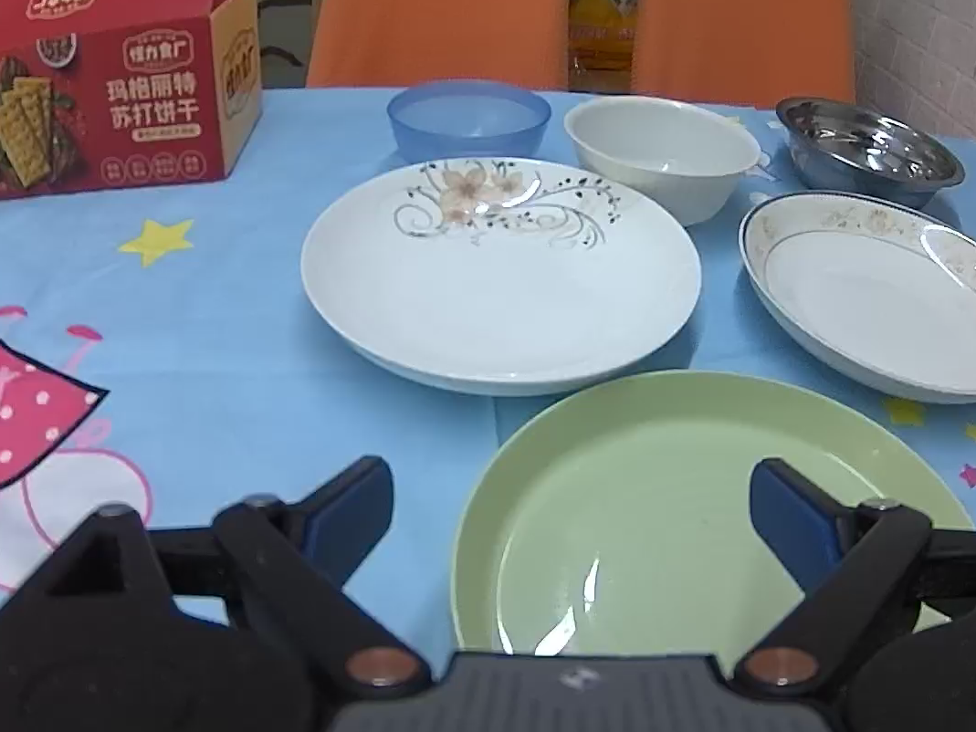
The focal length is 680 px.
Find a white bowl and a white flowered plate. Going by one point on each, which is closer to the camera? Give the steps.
White bowl: at (683, 155), depth: about 43.5 cm
White flowered plate: at (496, 275), depth: about 33.5 cm
Comparison: 33.5 < 43.5
Answer: white flowered plate
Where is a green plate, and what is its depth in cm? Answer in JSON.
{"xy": [607, 534], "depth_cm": 22.1}
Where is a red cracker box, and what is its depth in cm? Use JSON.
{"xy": [99, 64], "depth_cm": 31.6}
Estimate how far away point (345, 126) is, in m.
0.466
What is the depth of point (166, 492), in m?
0.204
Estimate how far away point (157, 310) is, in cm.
28.1
